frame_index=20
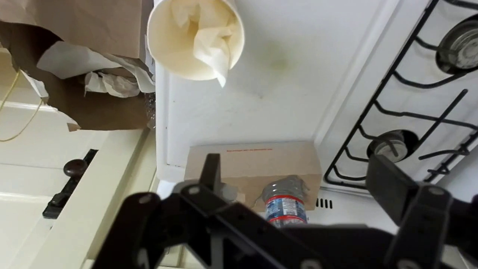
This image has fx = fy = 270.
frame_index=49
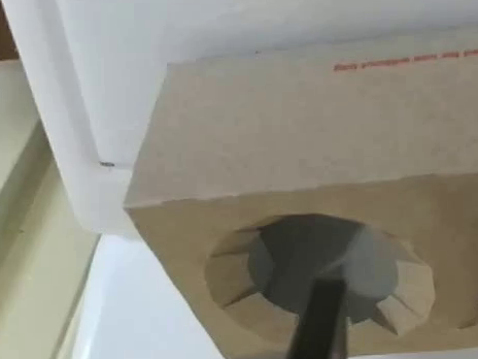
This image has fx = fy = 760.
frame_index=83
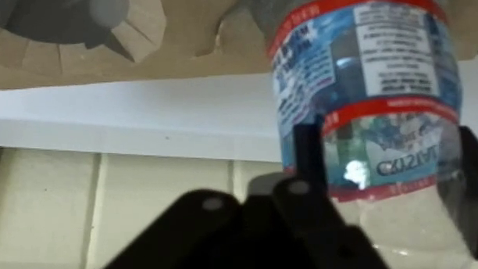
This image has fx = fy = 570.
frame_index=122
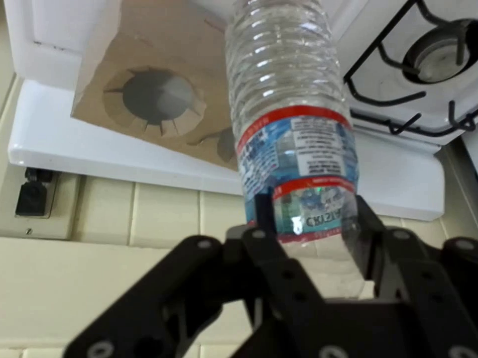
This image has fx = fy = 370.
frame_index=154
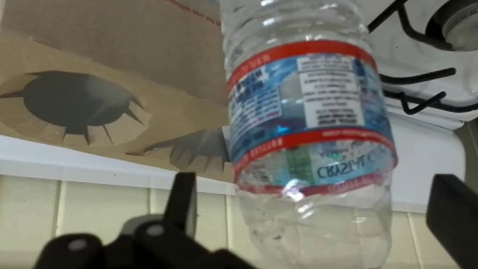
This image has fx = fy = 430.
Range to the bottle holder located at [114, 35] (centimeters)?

about 20.6 cm

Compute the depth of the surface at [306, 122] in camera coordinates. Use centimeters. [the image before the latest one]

about 16.8 cm

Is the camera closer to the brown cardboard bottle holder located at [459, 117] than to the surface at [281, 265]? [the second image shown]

yes

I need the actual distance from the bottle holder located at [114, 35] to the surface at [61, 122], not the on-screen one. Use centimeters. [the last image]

about 7.9 cm

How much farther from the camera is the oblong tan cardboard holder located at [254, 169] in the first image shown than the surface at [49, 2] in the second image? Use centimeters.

13.0 cm

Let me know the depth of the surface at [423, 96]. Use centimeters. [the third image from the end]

about 14.8 cm

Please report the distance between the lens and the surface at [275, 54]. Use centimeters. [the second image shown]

about 29.1 cm

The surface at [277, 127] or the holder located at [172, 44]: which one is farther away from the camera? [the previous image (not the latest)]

the holder located at [172, 44]

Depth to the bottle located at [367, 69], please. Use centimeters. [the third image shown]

about 15.1 cm

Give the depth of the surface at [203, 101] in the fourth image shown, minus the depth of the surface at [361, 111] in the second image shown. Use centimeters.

4.6 cm

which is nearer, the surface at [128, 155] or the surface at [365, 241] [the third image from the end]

the surface at [365, 241]

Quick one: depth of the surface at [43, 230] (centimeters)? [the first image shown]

about 68.3 cm

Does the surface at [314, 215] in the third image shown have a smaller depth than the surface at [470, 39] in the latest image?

yes

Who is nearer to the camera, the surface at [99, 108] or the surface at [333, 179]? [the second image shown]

the surface at [333, 179]

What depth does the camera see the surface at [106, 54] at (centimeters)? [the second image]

about 31.9 cm

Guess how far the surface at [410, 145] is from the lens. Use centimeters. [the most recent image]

about 51.9 cm

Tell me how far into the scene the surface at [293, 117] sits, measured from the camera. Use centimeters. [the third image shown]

about 16.4 cm

